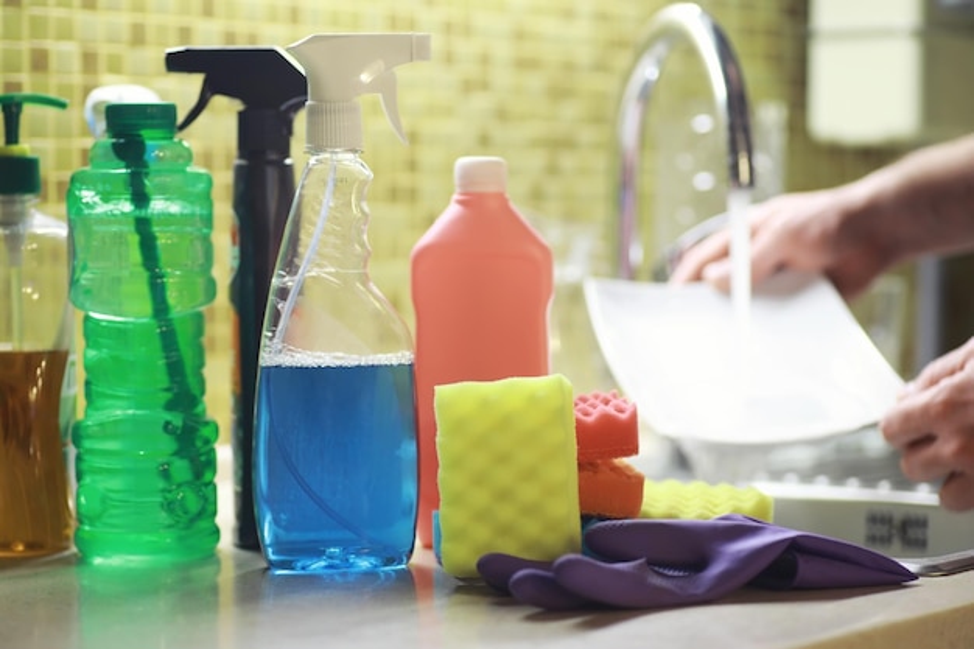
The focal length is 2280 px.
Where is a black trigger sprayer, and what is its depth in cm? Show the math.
Location: (254, 210)
Edges: (249, 47), (249, 547)
Size in pixels = 547 − 47 = 500 px
Physical size ≈ 27.2 cm
Distance = focal length × physical size / size in pixels = 2280 × 27.2 / 500 = 124.0 cm
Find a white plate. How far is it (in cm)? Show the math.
Location: (735, 368)
Edges: (595, 330), (900, 386)
Size in pixels = √((900 − 595)² + (386 − 330)²) = 310 px
Physical size ≈ 20.9 cm
Distance = focal length × physical size / size in pixels = 2280 × 20.9 / 310 = 153.7 cm
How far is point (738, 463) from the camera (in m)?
1.57
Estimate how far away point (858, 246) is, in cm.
160.0
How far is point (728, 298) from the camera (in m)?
1.60
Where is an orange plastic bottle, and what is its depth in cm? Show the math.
Location: (476, 301)
Edges: (427, 547), (501, 161)
Size in pixels = √((501 − 427)² + (547 − 161)²) = 393 px
Physical size ≈ 21.5 cm
Distance = focal length × physical size / size in pixels = 2280 × 21.5 / 393 = 124.7 cm
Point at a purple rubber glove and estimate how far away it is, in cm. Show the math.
Location: (686, 564)
Edges: (481, 573), (907, 570)
Size in pixels = √((907 − 481)² + (573 − 570)²) = 426 px
Physical size ≈ 20.8 cm
Distance = focal length × physical size / size in pixels = 2280 × 20.8 / 426 = 111.3 cm
